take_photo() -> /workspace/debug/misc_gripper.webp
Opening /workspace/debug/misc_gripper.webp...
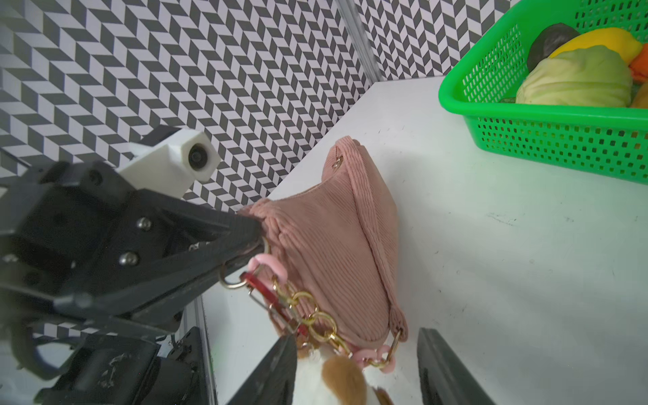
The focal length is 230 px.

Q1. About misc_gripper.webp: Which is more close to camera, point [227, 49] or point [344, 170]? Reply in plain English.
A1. The closer one is point [344, 170].

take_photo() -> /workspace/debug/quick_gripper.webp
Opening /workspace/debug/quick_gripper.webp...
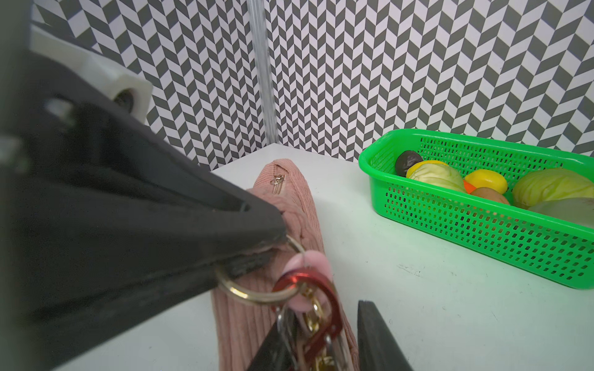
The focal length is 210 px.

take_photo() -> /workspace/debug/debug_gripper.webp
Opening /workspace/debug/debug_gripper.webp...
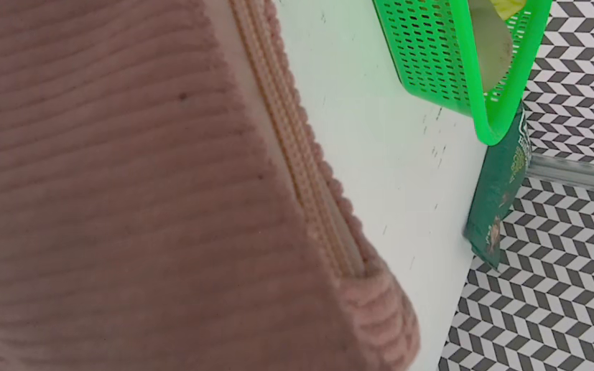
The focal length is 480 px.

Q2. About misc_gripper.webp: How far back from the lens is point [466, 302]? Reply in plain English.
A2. 22.8 centimetres or so.

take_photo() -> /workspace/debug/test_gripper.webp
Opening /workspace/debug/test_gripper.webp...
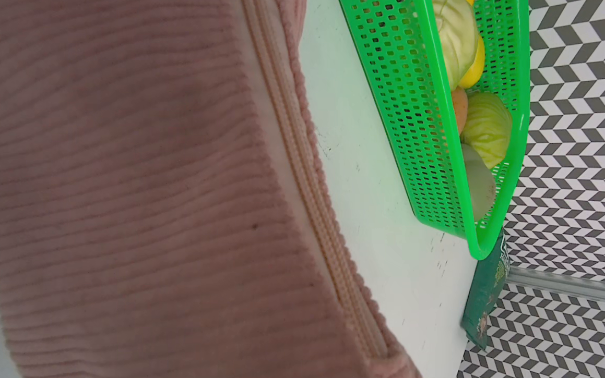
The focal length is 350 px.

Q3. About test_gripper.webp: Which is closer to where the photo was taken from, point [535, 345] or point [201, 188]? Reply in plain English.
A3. I'd say point [201, 188].

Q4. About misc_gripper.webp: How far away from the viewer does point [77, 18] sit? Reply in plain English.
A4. It's roughly 37.5 centimetres from the lens.

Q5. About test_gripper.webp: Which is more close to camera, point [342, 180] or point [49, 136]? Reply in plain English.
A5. That would be point [49, 136].

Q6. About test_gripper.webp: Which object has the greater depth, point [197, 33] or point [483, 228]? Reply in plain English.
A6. point [483, 228]

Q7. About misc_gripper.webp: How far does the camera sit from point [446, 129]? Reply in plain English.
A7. Around 39.2 centimetres.

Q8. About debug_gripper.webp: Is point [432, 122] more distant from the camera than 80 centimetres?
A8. No

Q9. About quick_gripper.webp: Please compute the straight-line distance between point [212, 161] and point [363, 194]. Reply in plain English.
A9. Roughly 42.1 centimetres in a straight line.

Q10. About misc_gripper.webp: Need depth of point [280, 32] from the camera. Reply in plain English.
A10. Close to 53.3 centimetres.

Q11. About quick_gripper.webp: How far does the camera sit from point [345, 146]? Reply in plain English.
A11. Looks like 59.2 centimetres.

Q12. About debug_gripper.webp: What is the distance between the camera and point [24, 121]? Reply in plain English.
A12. Maybe 9.4 centimetres.

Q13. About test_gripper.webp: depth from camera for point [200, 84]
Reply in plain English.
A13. Close to 9.7 centimetres.

